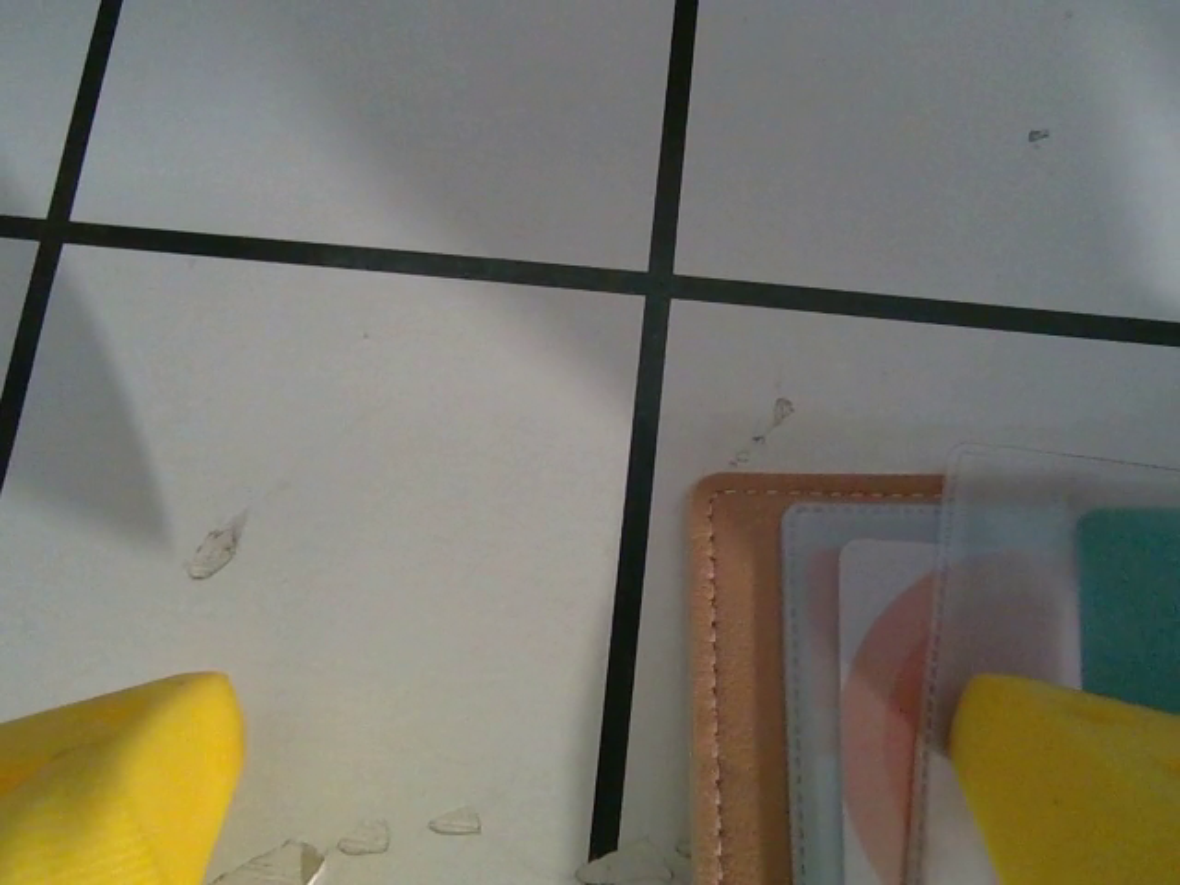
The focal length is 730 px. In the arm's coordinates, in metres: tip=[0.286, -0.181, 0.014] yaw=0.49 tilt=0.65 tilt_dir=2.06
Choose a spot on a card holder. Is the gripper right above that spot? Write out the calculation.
Card holder: at (738, 701)
Going straight down, the gripper lands at: (596, 699)
Error right in the picture ≈ 0.020 m
Error up in the picture ≈ -0.001 m
Picture right, in the arm's axes = (cos(yaw), sin(yaw)) = (cos(0.49), sin(0.49)) = (0.882, 0.471)
Picture up, in the arm's axes = (-sin(yaw), cos(yaw)) = (-0.471, 0.882)
Move = error right · picture right + error up · picture up = 0.020 · (0.882, 0.471) + (-0.001) · (-0.471, 0.882) = (0.018, 0.009) m
Goal = tip + move = (0.286, -0.181) + (0.018, 0.009) = (0.304, -0.172) m
Distance to move = √(0.018² + 0.009²) = 0.02012 m
Lined up (within 0.02 m)? 0.02012 ≥ 0.02, so no
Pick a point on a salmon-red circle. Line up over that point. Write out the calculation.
Salmon-red circle: at (885, 684)
Going straight down, the gripper lands at: (596, 699)
Error right in the picture ≈ 0.041 m
Error up in the picture ≈ 0.002 m
Picture right, in the arm's axes = (cos(yaw), sin(yaw)) = (cos(0.49), sin(0.49)) = (0.882, 0.471)
Picture up, in the arm's axes = (-sin(yaw), cos(yaw)) = (-0.471, 0.882)
Move = error right · picture right + error up · picture up = 0.041 · (0.882, 0.471) + 0.002 · (-0.471, 0.882) = (0.035, 0.021) m
Goal = tip + move = (0.286, -0.181) + (0.035, 0.021) = (0.321, -0.160) m
Distance to move = √(0.035² + 0.021²) = 0.041 m
Lined up before the move (within 0.02 m)? 0.041 ≥ 0.02, so no
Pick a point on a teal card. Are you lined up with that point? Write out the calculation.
Teal card: at (1129, 611)
Going straight down, the gripper lands at: (596, 699)
Error right in the picture ≈ 0.073 m
Error up in the picture ≈ 0.012 m
Picture right, in the arm's axes = (cos(yaw), sin(yaw)) = (cos(0.49), sin(0.49)) = (0.882, 0.471)
Picture up, in the arm's axes = (-sin(yaw), cos(yaw)) = (-0.471, 0.882)
Move = error right · picture right + error up · picture up = 0.073 · (0.882, 0.471) + 0.012 · (-0.471, 0.882) = (0.059, 0.045) m
Goal = tip + move = (0.286, -0.181) + (0.059, 0.045) = (0.345, -0.136) m
Distance to move = √(0.059² + 0.045²) = 0.074 m
Lined up (within 0.02 m)? 0.074 ≥ 0.02, so no
